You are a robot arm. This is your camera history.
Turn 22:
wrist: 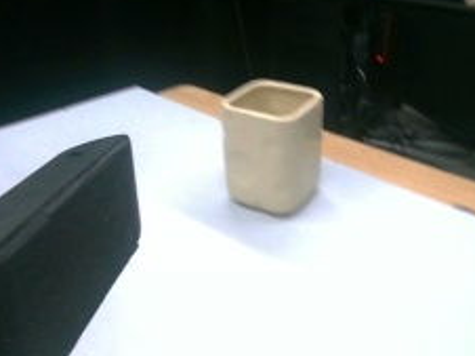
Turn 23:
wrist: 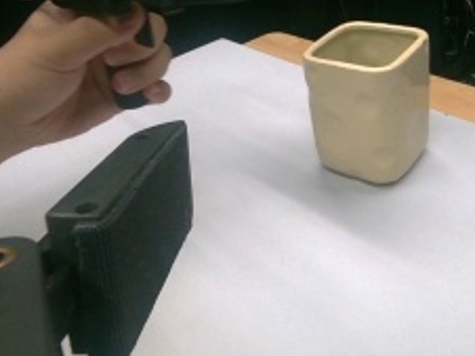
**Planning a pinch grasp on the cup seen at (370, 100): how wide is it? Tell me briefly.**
Approximately 9.4 centimeters.

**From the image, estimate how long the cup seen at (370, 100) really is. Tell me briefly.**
Looks like 13.4 centimeters.

